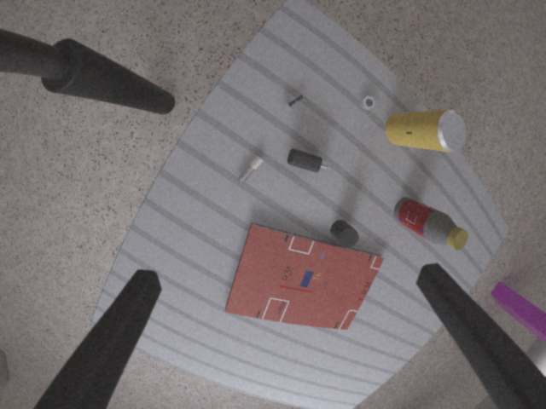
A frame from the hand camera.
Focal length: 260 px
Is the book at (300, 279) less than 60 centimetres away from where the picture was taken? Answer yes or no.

Yes.

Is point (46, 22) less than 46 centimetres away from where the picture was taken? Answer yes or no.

No.

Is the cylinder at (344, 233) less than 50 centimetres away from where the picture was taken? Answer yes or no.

Yes.

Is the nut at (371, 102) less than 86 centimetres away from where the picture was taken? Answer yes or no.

Yes.

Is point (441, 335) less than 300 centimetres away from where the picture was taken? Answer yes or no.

Yes.

